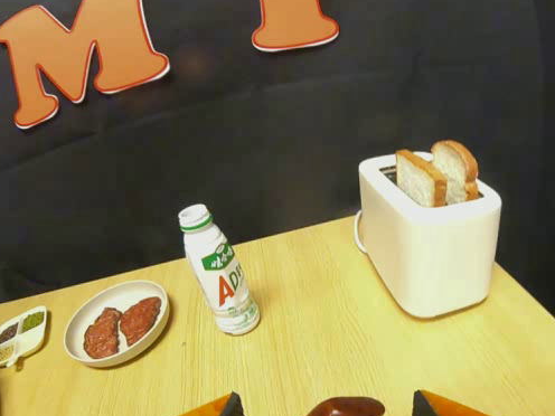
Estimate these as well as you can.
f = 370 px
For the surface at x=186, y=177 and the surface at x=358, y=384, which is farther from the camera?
The surface at x=186, y=177.
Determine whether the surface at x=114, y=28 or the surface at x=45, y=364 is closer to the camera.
The surface at x=45, y=364.
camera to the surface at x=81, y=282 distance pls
Approx. 825 millimetres.
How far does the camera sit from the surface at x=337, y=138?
Approx. 702 millimetres.
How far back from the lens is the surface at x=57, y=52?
Approx. 563 millimetres.
